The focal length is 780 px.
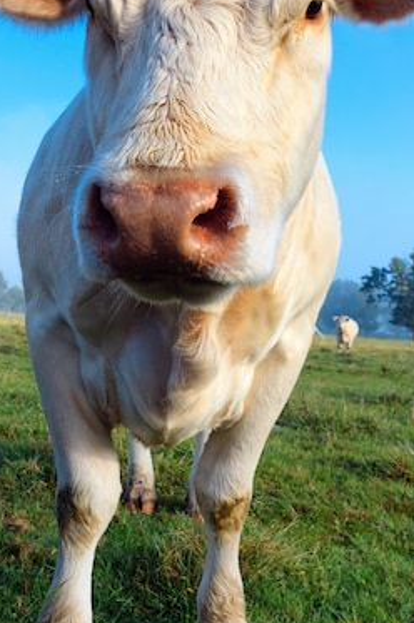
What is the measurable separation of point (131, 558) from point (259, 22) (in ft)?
8.15

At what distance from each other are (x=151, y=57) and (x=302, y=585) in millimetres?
2526

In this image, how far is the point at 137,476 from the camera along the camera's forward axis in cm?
471

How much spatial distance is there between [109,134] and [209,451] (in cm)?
186

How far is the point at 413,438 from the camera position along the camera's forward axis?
770 cm

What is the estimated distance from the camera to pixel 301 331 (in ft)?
11.7

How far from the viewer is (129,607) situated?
3.26m

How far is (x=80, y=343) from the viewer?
3029mm

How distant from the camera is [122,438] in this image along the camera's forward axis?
6.22m

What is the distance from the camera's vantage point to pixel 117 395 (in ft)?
9.73

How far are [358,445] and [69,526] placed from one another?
431 centimetres

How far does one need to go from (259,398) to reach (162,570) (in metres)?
0.89

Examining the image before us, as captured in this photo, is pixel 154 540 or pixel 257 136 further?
pixel 154 540

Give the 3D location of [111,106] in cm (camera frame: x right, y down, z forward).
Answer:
(-29, -62, 234)

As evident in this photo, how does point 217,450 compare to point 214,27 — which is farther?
point 217,450

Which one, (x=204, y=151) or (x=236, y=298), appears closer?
(x=204, y=151)

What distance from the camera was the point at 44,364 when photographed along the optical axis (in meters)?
3.12

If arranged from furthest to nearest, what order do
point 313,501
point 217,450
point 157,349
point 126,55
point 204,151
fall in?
1. point 313,501
2. point 217,450
3. point 157,349
4. point 126,55
5. point 204,151

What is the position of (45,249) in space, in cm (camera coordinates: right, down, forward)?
(-65, -25, 312)

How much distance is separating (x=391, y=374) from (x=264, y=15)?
516 inches

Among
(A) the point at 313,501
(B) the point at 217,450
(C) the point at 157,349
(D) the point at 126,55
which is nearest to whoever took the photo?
(D) the point at 126,55

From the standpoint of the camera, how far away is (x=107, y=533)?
4.02m

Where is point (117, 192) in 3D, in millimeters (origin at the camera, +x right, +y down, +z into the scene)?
(-210, -279, 1828)
